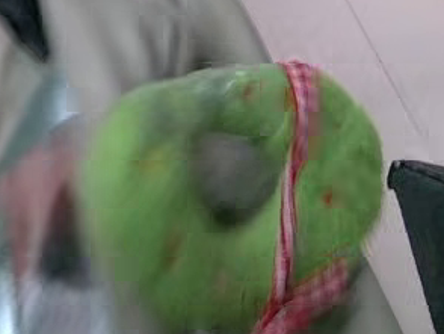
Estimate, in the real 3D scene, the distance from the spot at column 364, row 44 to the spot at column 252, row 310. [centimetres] 32.0 cm.
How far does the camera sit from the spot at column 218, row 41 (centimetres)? 17.0 cm.
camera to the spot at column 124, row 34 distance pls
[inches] 6.1 in.
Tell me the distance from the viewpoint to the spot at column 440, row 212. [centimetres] 9.4 cm.
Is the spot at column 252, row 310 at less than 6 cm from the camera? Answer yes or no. No.
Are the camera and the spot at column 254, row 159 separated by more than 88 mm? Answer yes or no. Yes.
